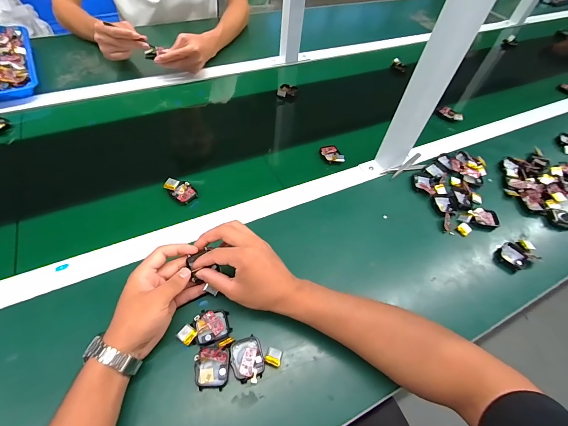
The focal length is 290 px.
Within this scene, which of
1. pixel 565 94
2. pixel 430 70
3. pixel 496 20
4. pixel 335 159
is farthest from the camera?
pixel 496 20

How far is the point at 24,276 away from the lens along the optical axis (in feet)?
1.271

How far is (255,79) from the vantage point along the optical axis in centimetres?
110.7

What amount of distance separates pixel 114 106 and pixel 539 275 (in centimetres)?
91.0

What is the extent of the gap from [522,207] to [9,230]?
84.2 centimetres

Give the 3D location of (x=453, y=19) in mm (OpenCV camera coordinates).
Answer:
(214, -243, 366)

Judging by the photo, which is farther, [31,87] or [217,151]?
[217,151]

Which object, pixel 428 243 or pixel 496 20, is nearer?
pixel 428 243

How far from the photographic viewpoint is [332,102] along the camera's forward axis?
0.911m

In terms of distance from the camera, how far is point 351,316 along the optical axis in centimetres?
33.6

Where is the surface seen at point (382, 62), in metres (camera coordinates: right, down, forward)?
(0.275, -0.417, 0.807)

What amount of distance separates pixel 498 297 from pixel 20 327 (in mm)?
644

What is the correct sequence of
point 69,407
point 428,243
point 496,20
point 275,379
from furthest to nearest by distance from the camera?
1. point 496,20
2. point 428,243
3. point 275,379
4. point 69,407

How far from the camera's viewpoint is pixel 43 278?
39.1cm

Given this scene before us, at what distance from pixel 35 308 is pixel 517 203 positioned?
30.48 inches

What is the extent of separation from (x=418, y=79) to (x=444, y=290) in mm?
321

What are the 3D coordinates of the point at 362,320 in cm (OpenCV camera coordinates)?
(9.0, 12.3, 33.4)

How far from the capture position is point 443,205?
51.9cm

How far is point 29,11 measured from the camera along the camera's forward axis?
1.266 m

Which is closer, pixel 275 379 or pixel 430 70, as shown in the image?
pixel 275 379

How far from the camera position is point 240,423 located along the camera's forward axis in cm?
32.5

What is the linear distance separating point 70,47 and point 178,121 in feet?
1.207

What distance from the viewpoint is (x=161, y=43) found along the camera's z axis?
35.68 inches
